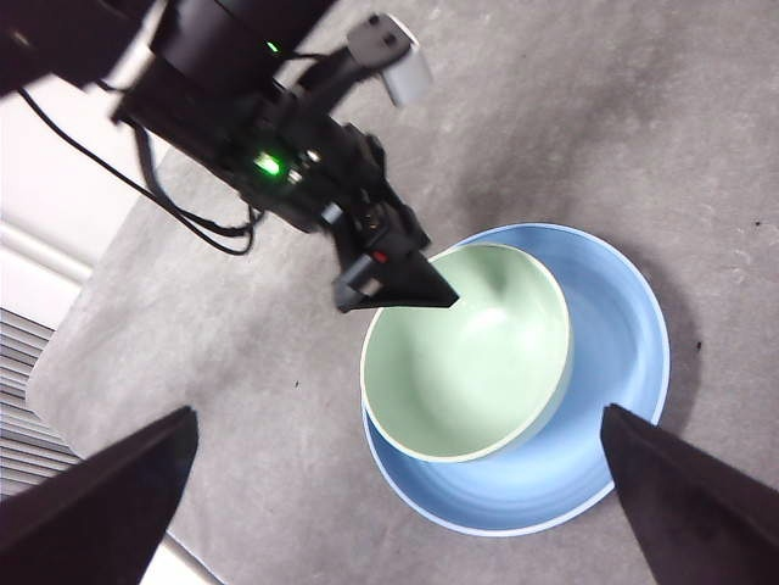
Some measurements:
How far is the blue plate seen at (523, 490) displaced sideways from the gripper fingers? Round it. 3in to the right
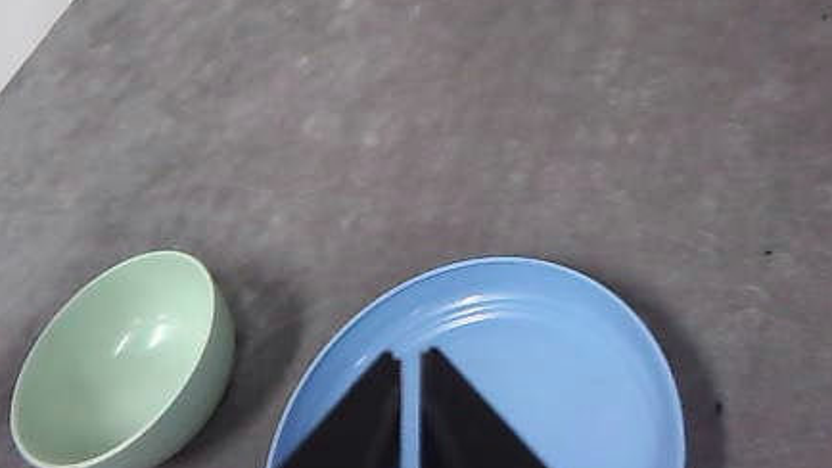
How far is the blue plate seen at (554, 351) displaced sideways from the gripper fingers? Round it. 3in to the right
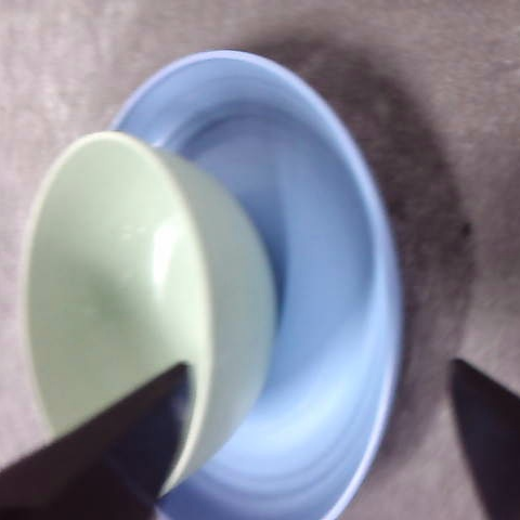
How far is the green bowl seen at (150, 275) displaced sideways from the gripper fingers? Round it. 3in to the left
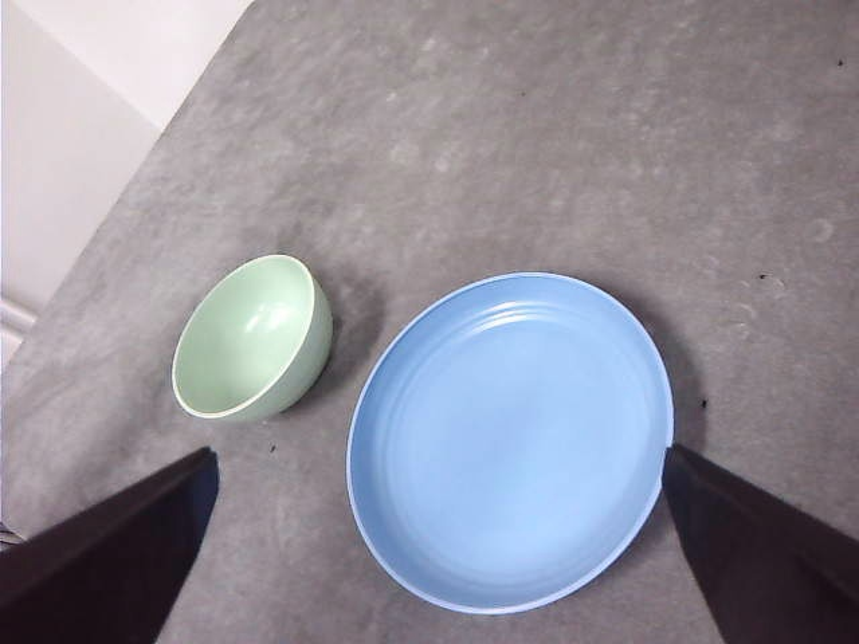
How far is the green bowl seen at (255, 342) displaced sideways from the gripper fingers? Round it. 6in to the left
